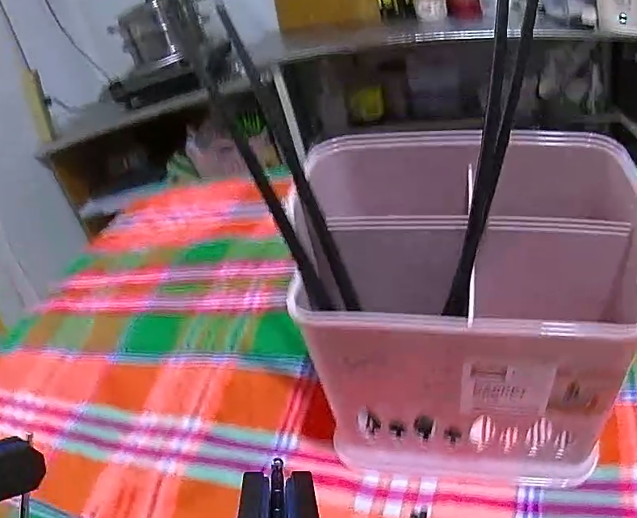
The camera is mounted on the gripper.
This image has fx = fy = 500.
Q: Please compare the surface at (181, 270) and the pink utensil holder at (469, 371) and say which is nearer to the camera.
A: the pink utensil holder at (469, 371)
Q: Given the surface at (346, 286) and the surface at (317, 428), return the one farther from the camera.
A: the surface at (317, 428)
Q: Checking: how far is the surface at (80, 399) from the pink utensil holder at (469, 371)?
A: 29.2 centimeters
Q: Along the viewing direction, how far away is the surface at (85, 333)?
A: 40.6 centimeters
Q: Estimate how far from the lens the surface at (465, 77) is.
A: 144.1 centimeters
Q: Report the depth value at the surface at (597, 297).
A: 20.2 centimeters
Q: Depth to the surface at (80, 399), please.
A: 33.8 centimeters
